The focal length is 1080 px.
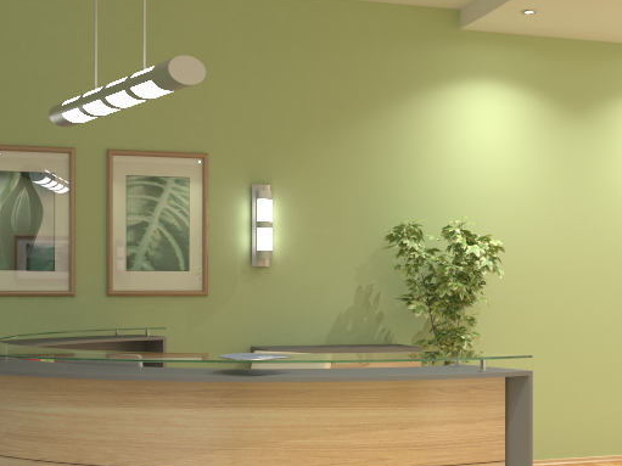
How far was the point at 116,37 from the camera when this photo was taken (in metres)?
7.45

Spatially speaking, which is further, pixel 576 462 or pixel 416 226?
pixel 576 462

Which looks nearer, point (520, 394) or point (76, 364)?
point (520, 394)

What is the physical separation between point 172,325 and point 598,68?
395 centimetres

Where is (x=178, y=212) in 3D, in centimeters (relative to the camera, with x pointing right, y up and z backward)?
(-92, 14, -752)

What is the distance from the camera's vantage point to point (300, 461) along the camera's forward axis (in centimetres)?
389

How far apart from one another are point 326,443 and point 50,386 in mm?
1090

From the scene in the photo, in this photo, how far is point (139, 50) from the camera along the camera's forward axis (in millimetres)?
7494

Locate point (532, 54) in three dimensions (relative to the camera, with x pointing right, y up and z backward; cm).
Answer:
(172, 139, -843)

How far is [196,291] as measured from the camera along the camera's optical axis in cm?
751

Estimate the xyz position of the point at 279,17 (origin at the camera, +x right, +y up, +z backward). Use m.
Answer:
(-0.23, 1.54, -7.81)

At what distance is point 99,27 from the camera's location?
7.42 metres

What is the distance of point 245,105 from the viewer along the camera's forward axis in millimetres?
7704

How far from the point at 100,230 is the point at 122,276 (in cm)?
35

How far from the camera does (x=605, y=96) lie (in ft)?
28.3

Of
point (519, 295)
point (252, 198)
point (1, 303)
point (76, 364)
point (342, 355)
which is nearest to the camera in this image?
point (342, 355)

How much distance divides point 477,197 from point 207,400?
4707mm

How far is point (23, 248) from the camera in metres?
7.19

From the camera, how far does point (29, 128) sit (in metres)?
7.24

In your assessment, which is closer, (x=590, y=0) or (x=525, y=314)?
(x=590, y=0)

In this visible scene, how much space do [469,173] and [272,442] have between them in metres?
4.69

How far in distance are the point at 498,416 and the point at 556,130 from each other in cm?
477

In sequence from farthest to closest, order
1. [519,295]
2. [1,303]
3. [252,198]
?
[519,295], [252,198], [1,303]
